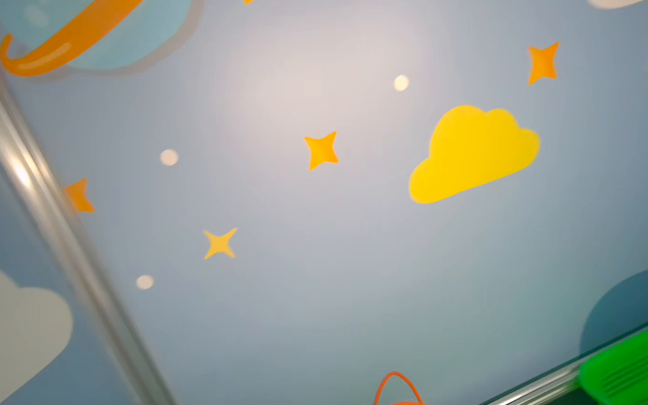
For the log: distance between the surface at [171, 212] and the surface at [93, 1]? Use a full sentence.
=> The actual distance between the surface at [171, 212] and the surface at [93, 1] is close to 25.8 centimetres.
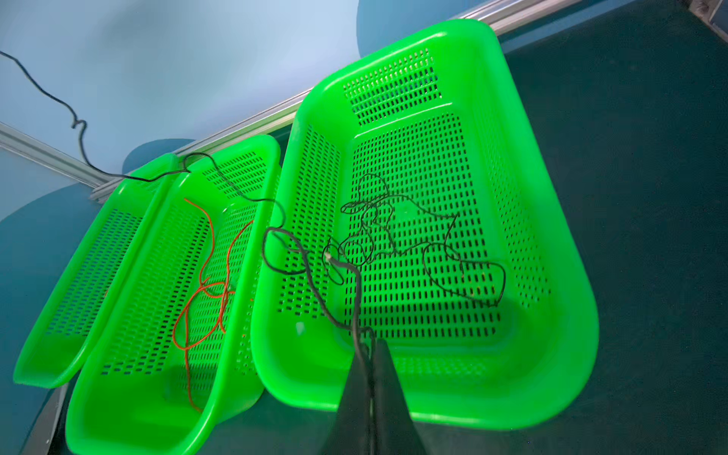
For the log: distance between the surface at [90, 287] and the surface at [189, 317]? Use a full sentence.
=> The actual distance between the surface at [90, 287] and the surface at [189, 317] is close to 28.3 centimetres.
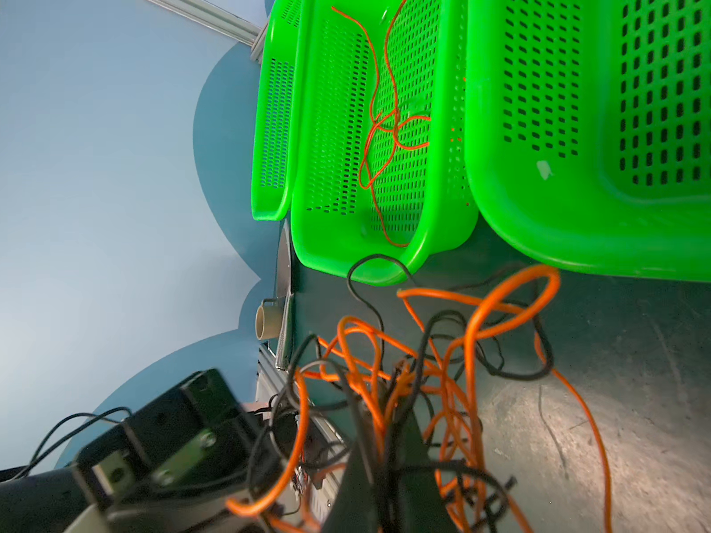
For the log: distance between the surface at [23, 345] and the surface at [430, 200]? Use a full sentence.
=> The actual distance between the surface at [23, 345] and the surface at [430, 200] is close to 82.7 centimetres.
